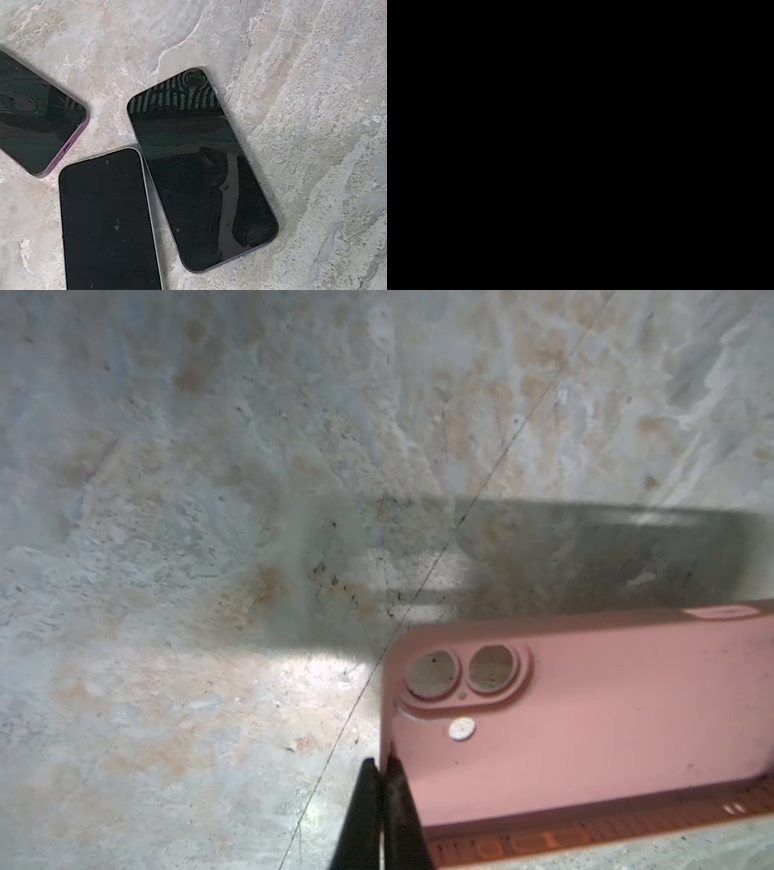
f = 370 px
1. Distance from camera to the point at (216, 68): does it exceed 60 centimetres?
No
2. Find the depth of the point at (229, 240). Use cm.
25.2 centimetres
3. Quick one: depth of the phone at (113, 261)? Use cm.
25.6 centimetres
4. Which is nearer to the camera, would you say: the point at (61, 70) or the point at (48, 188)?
The point at (48, 188)
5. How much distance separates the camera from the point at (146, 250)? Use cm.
25.7 centimetres
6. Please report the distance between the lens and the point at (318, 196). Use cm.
26.5 centimetres
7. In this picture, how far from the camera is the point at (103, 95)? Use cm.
32.9 centimetres
